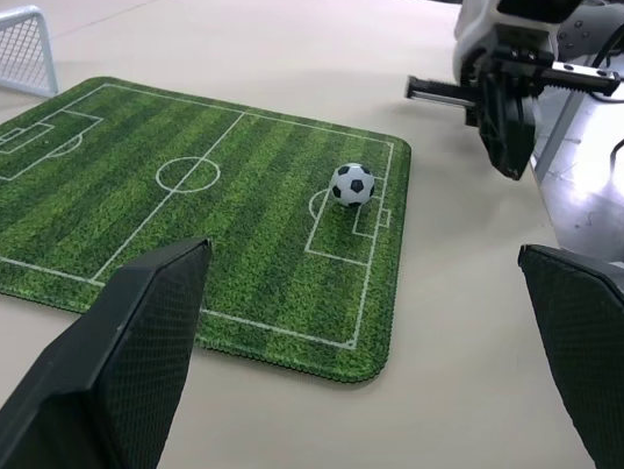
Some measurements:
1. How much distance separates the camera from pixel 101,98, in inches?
Around 12.3 in.
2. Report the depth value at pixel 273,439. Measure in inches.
Around 5.6 in.
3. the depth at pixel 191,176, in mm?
Around 248 mm.
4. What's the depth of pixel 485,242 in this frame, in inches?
Around 9.0 in.
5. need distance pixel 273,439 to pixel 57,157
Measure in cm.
Around 19.5 cm.
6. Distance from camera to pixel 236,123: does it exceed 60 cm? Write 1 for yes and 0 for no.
0
